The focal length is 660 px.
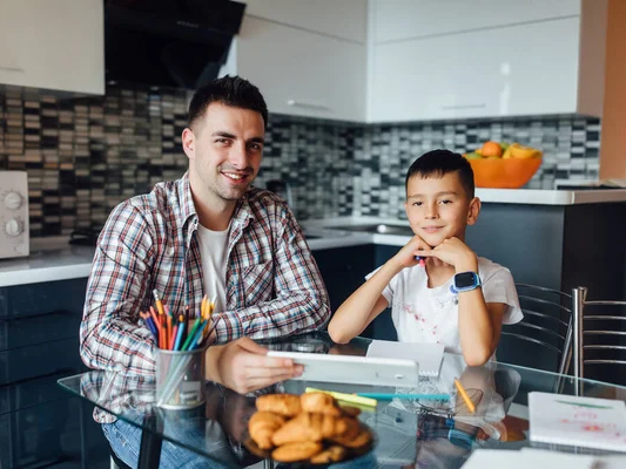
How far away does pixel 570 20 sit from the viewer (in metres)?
2.79

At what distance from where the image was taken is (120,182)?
9.27 ft

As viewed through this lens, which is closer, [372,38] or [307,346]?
[307,346]

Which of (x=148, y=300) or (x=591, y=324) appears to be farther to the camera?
(x=591, y=324)

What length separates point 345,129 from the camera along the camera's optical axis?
3857 millimetres

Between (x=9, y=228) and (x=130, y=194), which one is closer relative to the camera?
(x=9, y=228)

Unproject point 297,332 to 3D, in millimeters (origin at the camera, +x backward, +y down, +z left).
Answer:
(-1598, 239, 37)

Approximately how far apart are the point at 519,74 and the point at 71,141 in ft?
6.43

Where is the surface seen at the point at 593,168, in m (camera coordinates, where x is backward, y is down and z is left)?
(-3.04, -0.31, -1.31)

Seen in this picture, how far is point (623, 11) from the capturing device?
9.95ft

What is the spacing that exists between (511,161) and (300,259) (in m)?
0.82

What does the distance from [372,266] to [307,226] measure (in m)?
0.55

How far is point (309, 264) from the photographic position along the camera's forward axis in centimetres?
174

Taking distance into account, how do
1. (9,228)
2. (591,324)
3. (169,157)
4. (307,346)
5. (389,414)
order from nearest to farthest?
(389,414), (307,346), (9,228), (591,324), (169,157)

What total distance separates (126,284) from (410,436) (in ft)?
2.44

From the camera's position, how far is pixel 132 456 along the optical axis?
1.41 meters

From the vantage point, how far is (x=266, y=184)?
337cm

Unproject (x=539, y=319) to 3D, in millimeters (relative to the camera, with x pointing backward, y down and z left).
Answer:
(-2171, 283, -754)

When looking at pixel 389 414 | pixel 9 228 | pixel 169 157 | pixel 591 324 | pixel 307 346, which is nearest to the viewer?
pixel 389 414

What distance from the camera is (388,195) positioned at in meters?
3.76

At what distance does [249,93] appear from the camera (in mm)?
1612

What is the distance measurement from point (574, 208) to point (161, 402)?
5.02 feet

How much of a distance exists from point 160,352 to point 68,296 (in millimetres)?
1191
